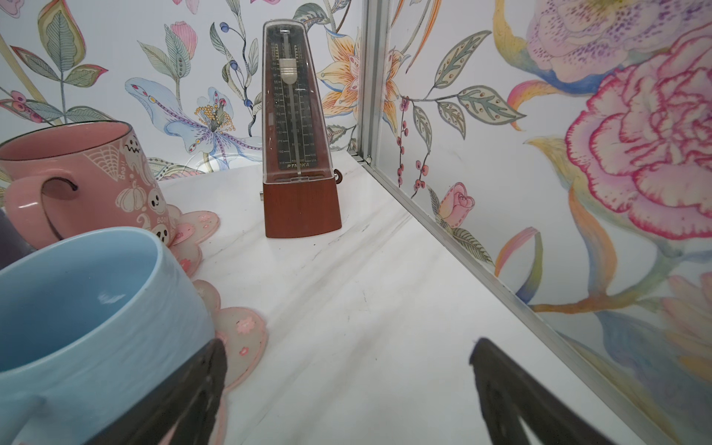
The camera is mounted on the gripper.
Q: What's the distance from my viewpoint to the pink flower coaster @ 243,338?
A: about 200 mm
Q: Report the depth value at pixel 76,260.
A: about 163 mm
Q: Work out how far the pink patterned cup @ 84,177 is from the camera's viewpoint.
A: about 193 mm
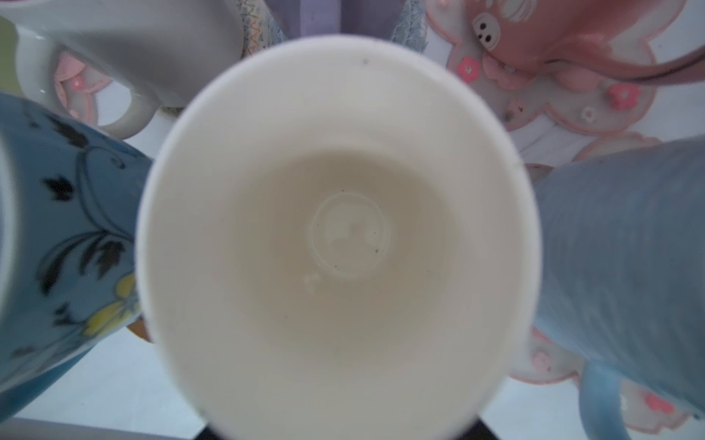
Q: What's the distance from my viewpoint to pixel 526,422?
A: about 142 mm
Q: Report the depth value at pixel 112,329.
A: about 77 mm
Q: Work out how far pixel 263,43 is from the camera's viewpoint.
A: about 165 mm
